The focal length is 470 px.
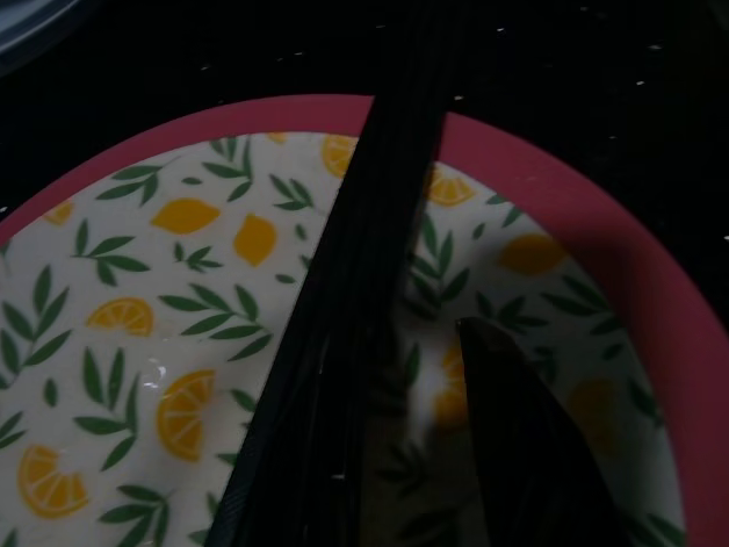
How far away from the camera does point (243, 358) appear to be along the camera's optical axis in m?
0.13

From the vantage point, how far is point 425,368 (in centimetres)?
11.8

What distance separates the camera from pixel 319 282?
0.11 metres

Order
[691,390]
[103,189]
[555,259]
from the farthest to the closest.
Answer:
[103,189] > [555,259] > [691,390]

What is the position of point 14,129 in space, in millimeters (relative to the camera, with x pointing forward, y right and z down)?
(185, -140, -58)

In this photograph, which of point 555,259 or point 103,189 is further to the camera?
point 103,189

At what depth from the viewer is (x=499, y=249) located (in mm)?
130

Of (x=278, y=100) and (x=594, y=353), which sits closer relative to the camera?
(x=594, y=353)

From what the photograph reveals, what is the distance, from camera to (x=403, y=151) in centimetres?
12.9

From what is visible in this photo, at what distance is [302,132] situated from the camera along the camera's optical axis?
15.5 centimetres

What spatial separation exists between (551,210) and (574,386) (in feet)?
0.16

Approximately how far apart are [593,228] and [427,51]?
0.08m

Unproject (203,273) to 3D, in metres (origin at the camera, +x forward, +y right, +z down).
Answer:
(0.139, -0.048, 0.000)

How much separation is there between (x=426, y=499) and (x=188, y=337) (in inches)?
2.99

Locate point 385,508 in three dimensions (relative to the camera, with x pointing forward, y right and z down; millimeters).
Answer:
(105, 5, 53)

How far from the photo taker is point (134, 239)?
0.472ft

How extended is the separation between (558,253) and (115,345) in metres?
0.12

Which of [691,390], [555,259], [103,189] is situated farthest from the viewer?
[103,189]

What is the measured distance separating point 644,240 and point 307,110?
0.367 feet

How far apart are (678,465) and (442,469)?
0.05m

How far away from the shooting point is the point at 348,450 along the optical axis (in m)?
0.07

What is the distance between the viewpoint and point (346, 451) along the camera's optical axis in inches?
2.89

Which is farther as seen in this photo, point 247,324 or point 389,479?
point 247,324
